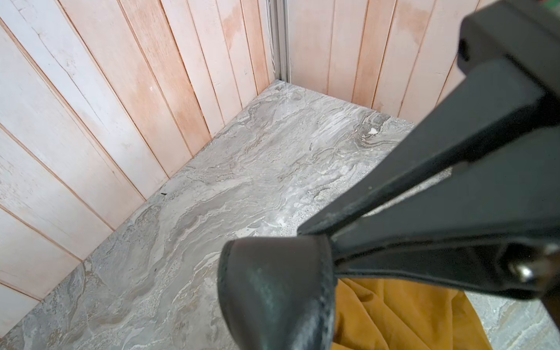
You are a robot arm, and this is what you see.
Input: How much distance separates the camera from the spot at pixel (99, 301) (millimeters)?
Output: Estimated at 393 millimeters.
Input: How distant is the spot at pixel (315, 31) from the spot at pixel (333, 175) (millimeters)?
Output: ~329 millimeters
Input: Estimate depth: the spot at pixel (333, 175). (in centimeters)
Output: About 51.6 centimeters.
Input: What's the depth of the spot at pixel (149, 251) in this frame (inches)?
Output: Approximately 17.3 inches.
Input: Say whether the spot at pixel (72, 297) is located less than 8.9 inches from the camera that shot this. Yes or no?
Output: no
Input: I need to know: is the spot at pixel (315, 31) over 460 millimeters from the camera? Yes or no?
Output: yes
